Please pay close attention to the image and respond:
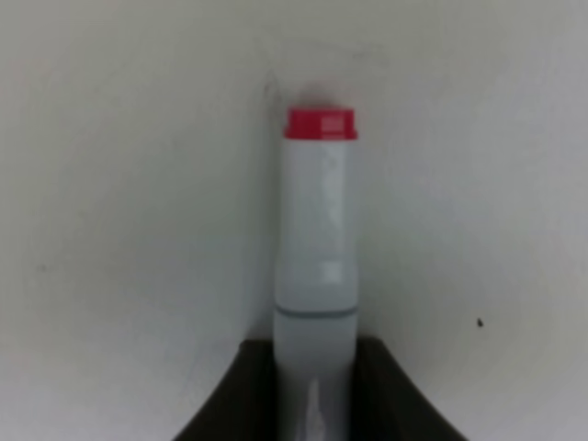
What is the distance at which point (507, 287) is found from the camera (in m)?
0.12

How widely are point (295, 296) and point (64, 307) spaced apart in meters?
0.05

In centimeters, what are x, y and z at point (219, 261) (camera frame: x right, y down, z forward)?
(-1.7, 0.8, 11.7)

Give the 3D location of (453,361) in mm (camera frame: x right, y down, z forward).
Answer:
(35, 31, 127)

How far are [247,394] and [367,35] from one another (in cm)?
6.9

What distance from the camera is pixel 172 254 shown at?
117 millimetres

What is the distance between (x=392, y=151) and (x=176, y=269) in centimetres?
5.1

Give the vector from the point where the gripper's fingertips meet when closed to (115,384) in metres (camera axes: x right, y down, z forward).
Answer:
(-0.044, 0.006, 0.002)

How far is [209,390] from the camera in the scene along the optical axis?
0.415 ft

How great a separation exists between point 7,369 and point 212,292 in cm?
4.9

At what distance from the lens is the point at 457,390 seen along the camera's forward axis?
0.423 ft

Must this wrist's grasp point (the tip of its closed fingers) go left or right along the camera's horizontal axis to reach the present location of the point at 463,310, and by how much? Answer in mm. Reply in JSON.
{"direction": "right", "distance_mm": 33}

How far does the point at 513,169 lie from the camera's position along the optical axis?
0.11 metres

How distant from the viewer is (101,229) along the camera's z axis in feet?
0.38

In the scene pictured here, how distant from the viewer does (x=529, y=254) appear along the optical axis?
0.393 ft

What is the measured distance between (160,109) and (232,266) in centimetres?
3.5

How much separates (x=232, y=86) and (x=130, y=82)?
0.063 ft

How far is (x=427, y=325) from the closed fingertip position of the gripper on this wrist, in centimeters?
2.6

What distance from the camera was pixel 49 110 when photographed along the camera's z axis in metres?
0.11

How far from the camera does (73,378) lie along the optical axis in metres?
0.12

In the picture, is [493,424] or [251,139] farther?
[493,424]

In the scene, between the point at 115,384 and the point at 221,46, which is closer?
the point at 221,46

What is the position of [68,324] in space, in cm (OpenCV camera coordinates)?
(-5.0, 2.2, 12.1)
